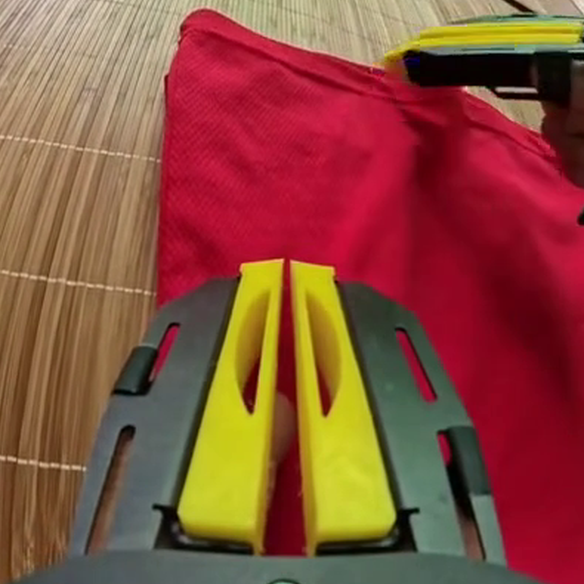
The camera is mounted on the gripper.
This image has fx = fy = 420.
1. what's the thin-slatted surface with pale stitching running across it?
it looks like a bamboo or wooden slat mat.
2. Distance between the red knit t-shirt at <439, 265> and the surface at <178, 203> please
193 millimeters
3. Compare the surface at <96, 293> with the surface at <365, 108>: which one is closer to the camera?
the surface at <96, 293>
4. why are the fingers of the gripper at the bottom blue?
they're actually yellow, not blue.
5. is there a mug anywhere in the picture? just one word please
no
